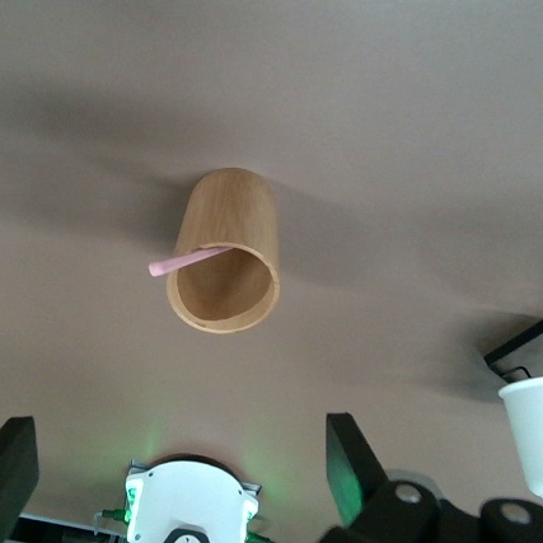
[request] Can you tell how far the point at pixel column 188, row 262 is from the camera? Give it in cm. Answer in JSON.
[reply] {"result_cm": 33.5}
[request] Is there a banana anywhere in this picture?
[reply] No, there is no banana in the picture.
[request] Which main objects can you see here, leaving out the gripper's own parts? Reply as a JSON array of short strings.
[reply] ["wooden cylinder", "pink stick", "white cup-like object", "white device with green lights"]
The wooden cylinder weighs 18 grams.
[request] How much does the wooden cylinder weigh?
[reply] The wooden cylinder weighs 18 grams.
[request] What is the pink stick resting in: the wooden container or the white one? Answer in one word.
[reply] Wooden
